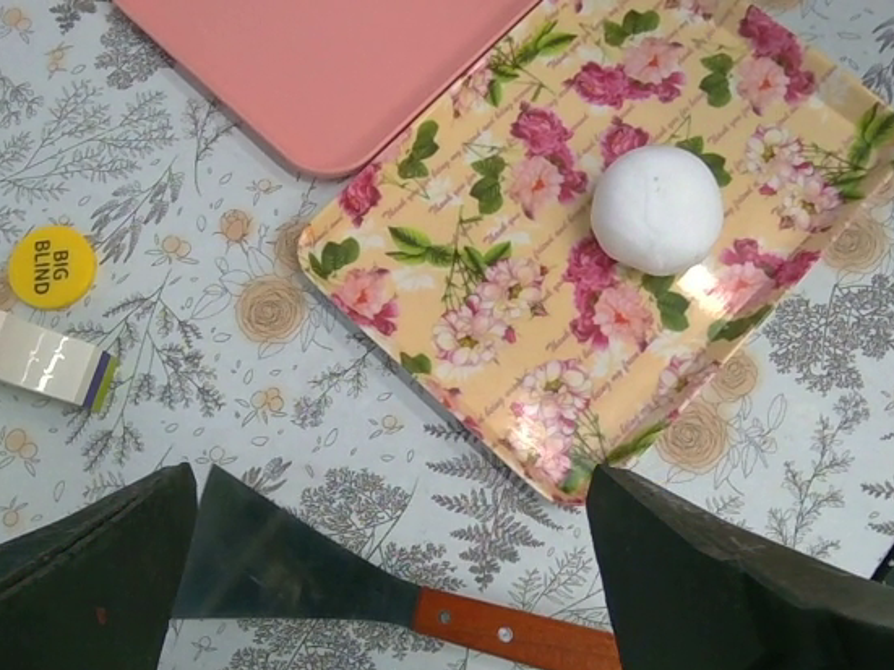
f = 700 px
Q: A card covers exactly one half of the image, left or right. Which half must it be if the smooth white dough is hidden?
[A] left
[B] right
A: [B]
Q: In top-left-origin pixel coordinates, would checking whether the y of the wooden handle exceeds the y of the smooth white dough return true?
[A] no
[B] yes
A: [B]
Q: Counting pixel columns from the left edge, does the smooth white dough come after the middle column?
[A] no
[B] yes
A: [B]
